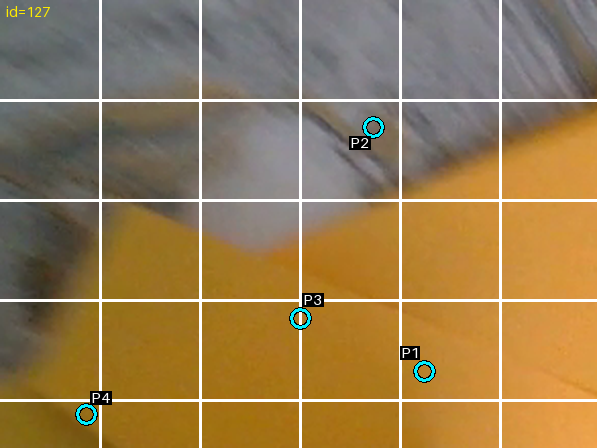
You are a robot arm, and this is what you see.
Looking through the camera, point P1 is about 81 mm away.
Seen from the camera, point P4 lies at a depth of 66 mm.
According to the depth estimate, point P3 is 72 mm from the camera.
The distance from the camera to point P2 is 76 mm.
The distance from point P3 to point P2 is 19 mm.
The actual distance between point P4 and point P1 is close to 33 mm.
